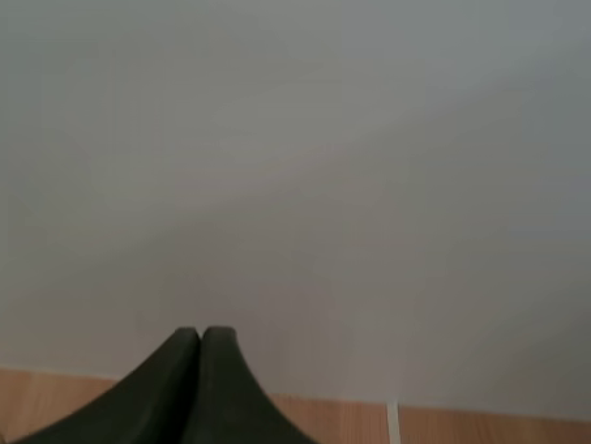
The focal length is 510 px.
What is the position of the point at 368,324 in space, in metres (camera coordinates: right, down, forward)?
(0.066, 0.094, 0.470)

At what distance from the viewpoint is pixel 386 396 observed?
1.911ft

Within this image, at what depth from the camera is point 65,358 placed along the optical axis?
546 mm

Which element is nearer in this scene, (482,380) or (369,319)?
(369,319)

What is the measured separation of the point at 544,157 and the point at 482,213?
57 millimetres

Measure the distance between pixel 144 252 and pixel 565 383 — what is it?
44.9cm

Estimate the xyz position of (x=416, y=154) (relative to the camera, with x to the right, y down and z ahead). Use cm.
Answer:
(7.5, -4.2, 32.1)

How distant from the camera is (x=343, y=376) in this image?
21.70 inches

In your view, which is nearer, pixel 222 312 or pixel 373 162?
pixel 373 162

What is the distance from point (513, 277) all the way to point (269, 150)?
0.747 feet

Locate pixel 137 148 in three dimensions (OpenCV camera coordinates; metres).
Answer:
(-0.102, -0.048, 0.321)

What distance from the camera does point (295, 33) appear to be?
0.262m

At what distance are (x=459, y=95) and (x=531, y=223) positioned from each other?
0.129 meters

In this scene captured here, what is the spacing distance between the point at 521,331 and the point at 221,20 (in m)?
0.381

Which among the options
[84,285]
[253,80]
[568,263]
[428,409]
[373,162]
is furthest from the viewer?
[428,409]

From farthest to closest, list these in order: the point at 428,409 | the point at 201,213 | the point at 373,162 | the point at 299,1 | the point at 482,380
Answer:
1. the point at 428,409
2. the point at 482,380
3. the point at 201,213
4. the point at 373,162
5. the point at 299,1

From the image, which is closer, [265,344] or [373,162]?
[373,162]

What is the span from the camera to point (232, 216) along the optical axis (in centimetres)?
36.6

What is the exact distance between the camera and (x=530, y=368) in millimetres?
523

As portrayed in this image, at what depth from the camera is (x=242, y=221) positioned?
0.371m

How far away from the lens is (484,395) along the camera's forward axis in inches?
22.44

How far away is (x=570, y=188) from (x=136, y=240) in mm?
311

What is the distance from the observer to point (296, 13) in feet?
0.832
